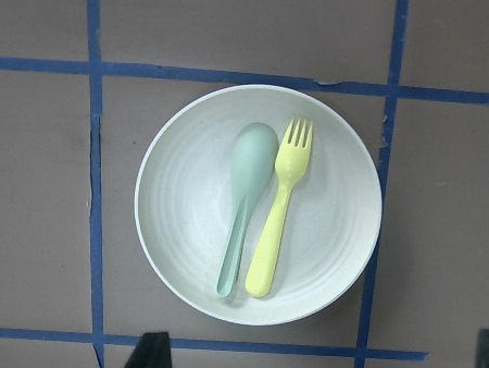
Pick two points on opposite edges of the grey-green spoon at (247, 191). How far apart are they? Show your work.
Real size ≈ 14.3 cm
Edge pixels: (231, 293), (259, 123)
Apparent size = √((259 − 231)² + (293 − 123)²) = 172 px
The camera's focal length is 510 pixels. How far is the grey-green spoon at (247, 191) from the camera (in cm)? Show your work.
Depth = focal length × real size / apparent size = 510 × 14.3 / 172 = 42.4 cm
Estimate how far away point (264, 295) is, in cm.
43.6
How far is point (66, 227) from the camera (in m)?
0.43
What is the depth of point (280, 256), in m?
0.44
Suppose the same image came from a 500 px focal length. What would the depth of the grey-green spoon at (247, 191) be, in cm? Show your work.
Depth = focal length × real size / apparent size = 500 × 14.3 / 172 = 41.6 cm
